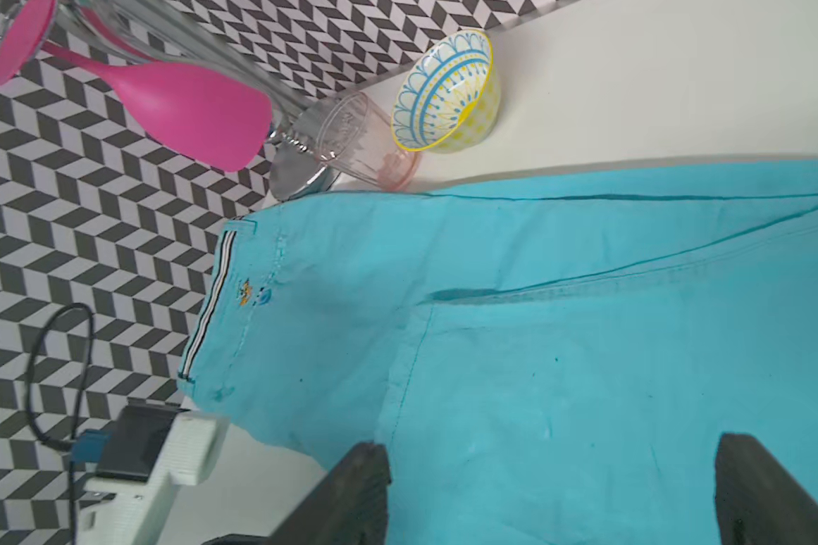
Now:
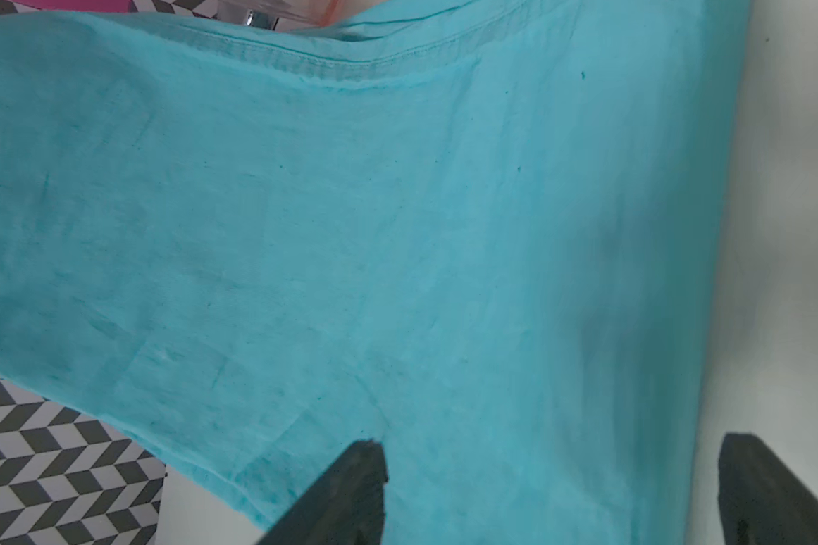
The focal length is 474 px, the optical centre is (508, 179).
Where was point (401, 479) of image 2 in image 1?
[476, 496]
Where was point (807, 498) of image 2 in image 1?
on the gripper
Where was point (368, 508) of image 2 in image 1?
on the gripper
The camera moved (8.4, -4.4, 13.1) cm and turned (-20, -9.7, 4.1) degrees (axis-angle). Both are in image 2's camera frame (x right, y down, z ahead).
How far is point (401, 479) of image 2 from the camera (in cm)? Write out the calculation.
Match in image 1: (476, 496)
Lens distortion: small, but non-square pixels can throw off triangulation
Estimated depth: about 18.7 cm
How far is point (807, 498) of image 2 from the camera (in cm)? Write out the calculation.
Match in image 1: it moves with the camera, so can't triangulate
Estimated depth: about 7.2 cm
